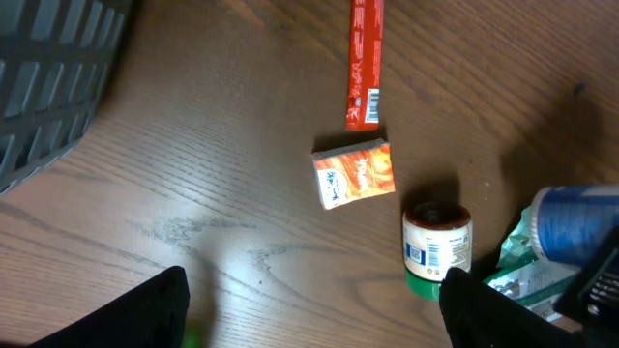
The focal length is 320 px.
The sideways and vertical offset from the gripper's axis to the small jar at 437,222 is 5in right and 4in down.
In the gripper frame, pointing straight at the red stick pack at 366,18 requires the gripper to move up.
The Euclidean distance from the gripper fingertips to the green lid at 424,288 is 11in.
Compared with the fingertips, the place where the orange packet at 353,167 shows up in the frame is higher.
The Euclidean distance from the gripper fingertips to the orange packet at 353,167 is 8in.
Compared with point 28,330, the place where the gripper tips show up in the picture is higher.
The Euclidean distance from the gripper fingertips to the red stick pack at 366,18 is 10in.
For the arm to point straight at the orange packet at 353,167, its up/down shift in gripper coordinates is 2in down.
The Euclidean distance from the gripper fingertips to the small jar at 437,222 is 10in.
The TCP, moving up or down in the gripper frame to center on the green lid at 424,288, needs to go 7in down.
